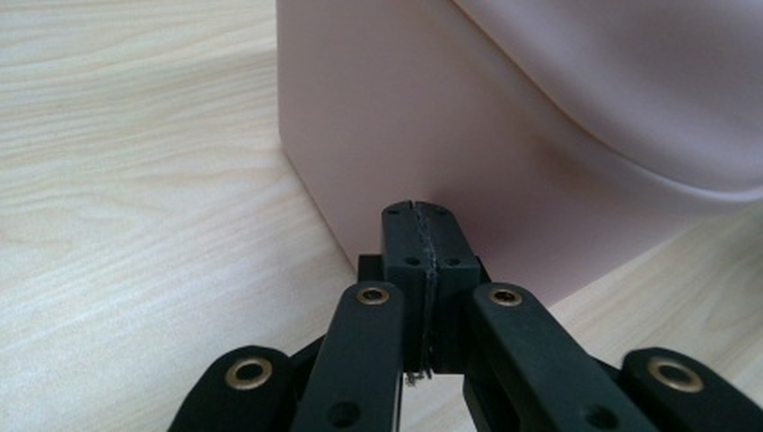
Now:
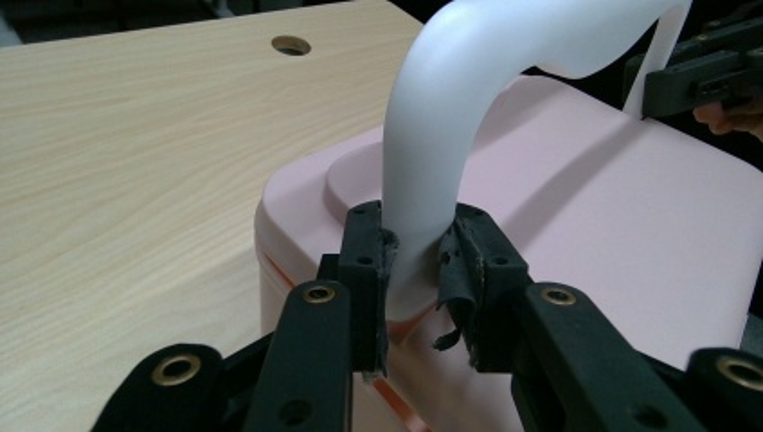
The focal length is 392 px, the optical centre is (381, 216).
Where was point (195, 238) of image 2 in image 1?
[263, 79]
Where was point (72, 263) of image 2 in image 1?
[123, 75]
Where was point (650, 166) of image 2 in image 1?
out of view
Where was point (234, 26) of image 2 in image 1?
out of view
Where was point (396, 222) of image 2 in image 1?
moved
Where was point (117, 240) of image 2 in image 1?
[176, 63]
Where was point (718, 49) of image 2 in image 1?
out of view
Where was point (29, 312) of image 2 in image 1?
[67, 111]
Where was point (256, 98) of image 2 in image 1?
out of view
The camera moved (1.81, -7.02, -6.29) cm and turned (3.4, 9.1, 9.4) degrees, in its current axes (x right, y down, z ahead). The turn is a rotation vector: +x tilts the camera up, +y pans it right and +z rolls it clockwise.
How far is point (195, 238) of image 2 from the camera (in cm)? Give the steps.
In image 1: (263, 79)
Lens distortion: small
Without the rotation = (263, 79) rotated by (-3.4, -9.1, -9.4) degrees = (174, 123)
Disparity in y = 123 − 238 = -115 px
Pixels from centre = 123 − 216 = -93 px
Depth = (focal length × move down − pixels from centre × move ahead) / disparity = (392 × (-7.02) − (-93) × (-6.29)) / (-115) = (-2751.84 − 584.97) / (-115) = -3336.81 / (-115) = 29.0 cm
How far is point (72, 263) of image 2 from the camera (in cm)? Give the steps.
In image 1: (123, 75)
Lens distortion: small
Without the rotation = (123, 75) rotated by (-3.4, -9.1, -9.4) degrees = (7, 138)
Disparity in y = 138 − 263 = -125 px
Pixels from centre = 138 − 216 = -78 px
Depth = (focal length × move down − pixels from centre × move ahead) / disparity = (392 × (-7.02) − (-78) × (-6.29)) / (-125) = (-2751.84 − 490.62) / (-125) = -3242.46 / (-125) = 25.9 cm
